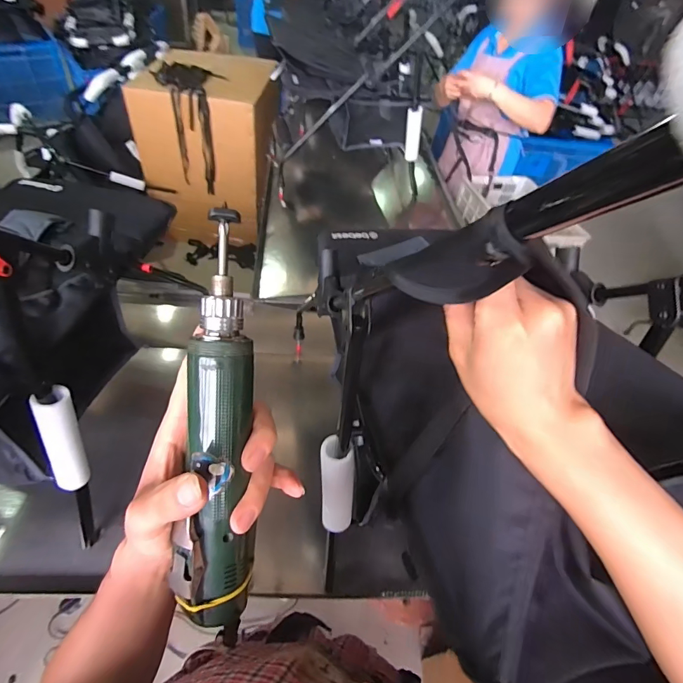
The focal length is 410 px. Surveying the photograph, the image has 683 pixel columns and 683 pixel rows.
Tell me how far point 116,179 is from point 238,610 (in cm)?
216.8

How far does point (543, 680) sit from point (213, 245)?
237.0 centimetres

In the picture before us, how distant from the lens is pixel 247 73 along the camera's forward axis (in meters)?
2.045

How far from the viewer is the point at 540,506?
0.274m

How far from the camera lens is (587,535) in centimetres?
25.5

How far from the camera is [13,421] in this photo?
0.503 metres

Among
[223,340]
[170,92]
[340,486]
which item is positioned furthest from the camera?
[170,92]

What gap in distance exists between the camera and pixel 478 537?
0.285 m

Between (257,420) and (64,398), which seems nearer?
(257,420)

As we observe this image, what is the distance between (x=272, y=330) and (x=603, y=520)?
40.39 inches

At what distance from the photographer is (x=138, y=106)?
1846 mm

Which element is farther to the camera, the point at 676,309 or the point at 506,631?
the point at 676,309

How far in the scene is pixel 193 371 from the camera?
0.238m

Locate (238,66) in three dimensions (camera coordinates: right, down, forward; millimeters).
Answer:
(-526, -1374, 2033)

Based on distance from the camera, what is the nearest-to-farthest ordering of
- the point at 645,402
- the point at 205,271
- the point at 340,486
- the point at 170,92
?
the point at 645,402
the point at 340,486
the point at 170,92
the point at 205,271

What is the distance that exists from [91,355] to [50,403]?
14.2cm

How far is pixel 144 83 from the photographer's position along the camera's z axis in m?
1.929

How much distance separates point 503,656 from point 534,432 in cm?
13.7

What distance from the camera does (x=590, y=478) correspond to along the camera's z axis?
0.798 ft

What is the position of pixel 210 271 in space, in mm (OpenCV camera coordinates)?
(-736, -387, 2220)

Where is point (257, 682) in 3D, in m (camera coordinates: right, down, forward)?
(-0.057, 0.227, 0.264)

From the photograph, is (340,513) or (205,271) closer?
(340,513)

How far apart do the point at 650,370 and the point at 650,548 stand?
0.302 meters
